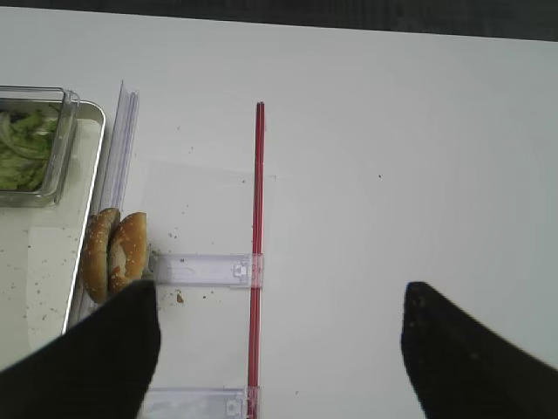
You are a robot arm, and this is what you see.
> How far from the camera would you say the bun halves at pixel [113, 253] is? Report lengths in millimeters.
393 mm
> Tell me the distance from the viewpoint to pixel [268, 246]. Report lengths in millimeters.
489 mm
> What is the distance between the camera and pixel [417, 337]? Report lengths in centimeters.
10.7 cm
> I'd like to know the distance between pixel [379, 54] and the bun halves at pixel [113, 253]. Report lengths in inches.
17.8 in
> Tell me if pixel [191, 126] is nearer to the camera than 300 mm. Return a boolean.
false
